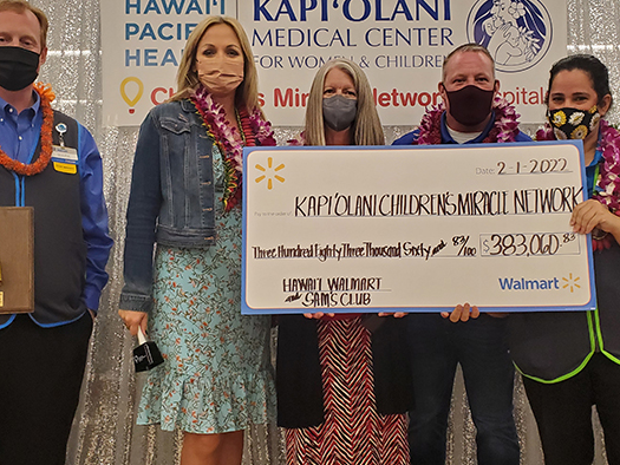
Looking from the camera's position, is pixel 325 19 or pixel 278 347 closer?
pixel 278 347

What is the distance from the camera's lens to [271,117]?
8.93ft

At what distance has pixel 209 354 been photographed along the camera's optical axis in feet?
6.26

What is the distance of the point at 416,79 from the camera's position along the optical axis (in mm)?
2714

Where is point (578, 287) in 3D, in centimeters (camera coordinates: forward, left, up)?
(166, -73, -15)

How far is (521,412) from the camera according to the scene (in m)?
2.65

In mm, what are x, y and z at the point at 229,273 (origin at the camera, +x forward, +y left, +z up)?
(1960, 248, -127)

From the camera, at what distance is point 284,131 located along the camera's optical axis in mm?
2771

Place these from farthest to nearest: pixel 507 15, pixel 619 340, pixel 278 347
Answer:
pixel 507 15, pixel 278 347, pixel 619 340

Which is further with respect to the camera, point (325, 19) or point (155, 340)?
point (325, 19)

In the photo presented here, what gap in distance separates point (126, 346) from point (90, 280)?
793 mm

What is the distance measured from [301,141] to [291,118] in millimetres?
752

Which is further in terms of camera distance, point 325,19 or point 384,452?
point 325,19

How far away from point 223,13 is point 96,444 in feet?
6.30

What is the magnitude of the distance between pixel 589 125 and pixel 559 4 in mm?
1296

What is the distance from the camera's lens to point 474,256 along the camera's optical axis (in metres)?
1.76

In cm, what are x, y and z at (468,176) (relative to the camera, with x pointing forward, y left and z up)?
(179, -46, 16)

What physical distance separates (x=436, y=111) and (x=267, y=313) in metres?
0.89

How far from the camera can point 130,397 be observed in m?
2.70

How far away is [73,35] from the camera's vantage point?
2829mm

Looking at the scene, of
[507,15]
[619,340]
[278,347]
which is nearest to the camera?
[619,340]

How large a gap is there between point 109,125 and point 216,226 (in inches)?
41.8

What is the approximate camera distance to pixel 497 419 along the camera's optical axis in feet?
6.75
